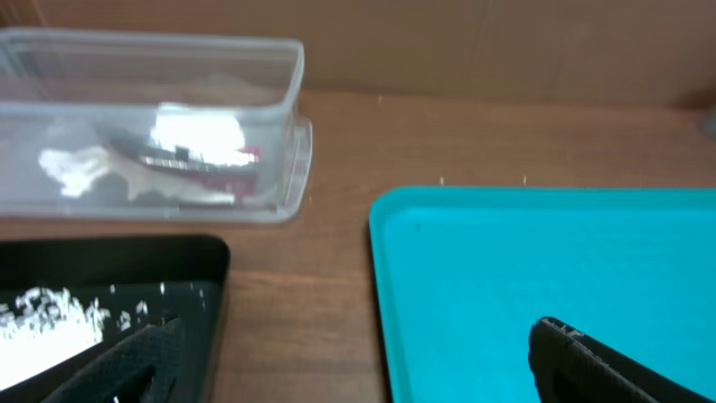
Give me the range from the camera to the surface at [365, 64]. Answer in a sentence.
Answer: I'd estimate 56.0 cm.
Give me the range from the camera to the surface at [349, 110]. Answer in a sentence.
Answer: I'd estimate 52.9 cm.
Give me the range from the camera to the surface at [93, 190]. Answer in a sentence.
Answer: I'd estimate 31.3 cm.
